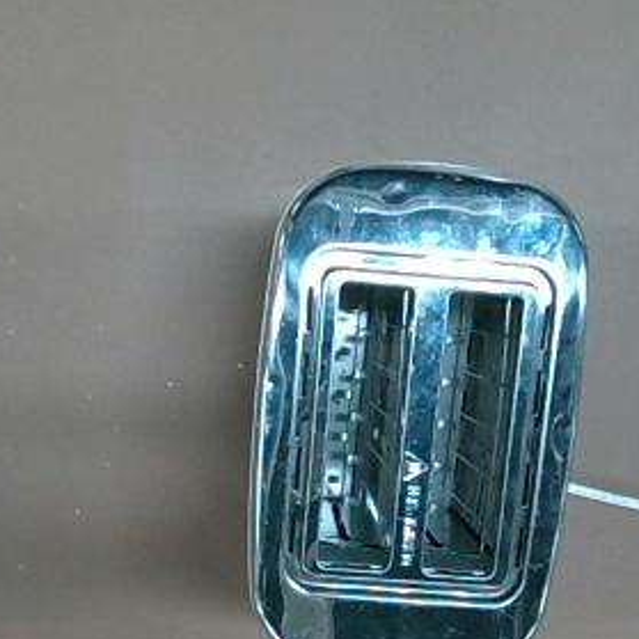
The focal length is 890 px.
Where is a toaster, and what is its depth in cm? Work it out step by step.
Position in the image: (424, 450)
Edges: (256, 407), (573, 433)
Apparent size = √((573 − 256)² + (433 − 407)²) = 318 px
True size ≈ 15.4 cm
Depth = focal length × true size / apparent size = 890 × 15.4 / 318 = 43.1 cm
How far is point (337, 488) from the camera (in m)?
0.487
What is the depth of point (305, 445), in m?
0.422
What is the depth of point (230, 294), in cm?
58.9
